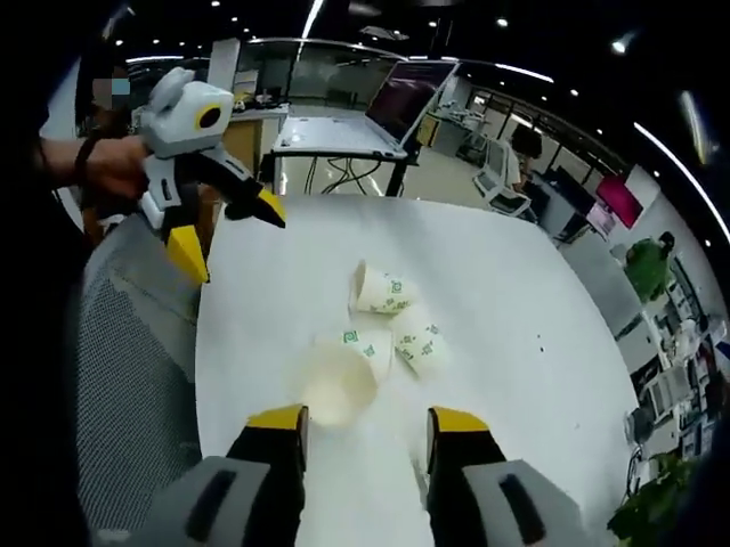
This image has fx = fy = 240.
more remote of the spot at (241, 145) and the spot at (380, 241): spot at (241, 145)
the spot at (413, 294) camera depth (cm): 33.8
the spot at (390, 90) ↔ the spot at (248, 410) distance (cm): 74.8
line length the spot at (266, 408) to the spot at (241, 145) (cm): 176.2
depth to the spot at (390, 90) (cm): 47.1
camera depth of the spot at (230, 238) (cm): 38.9
distance between the spot at (380, 241) and the spot at (413, 294) (cm): 18.2
the spot at (248, 410) depth estimate (cm): 22.9
